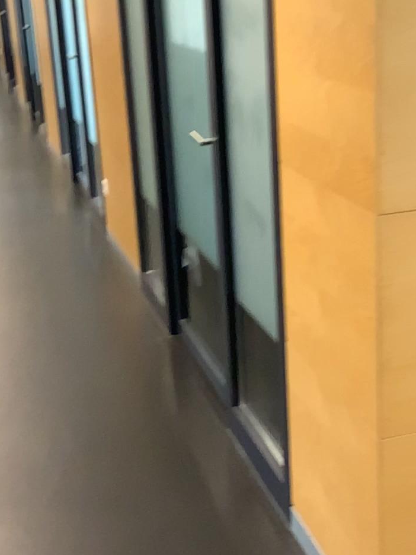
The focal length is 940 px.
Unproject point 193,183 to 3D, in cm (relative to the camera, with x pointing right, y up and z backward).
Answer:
(-6, 37, -369)

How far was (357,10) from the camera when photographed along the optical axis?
1.82m

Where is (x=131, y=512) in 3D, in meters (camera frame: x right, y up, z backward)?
(-0.22, -0.69, -2.85)

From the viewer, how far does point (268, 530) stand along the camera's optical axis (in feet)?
8.87

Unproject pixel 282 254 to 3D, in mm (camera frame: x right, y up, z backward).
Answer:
(200, 62, -2536)

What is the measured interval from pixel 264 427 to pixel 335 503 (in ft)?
2.55

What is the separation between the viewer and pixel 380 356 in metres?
2.02

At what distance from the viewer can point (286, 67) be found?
7.54ft

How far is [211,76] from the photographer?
10.2ft

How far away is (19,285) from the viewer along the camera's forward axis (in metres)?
4.77

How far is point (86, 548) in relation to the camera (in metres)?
2.69

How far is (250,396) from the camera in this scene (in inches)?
129

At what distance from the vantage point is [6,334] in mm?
4194
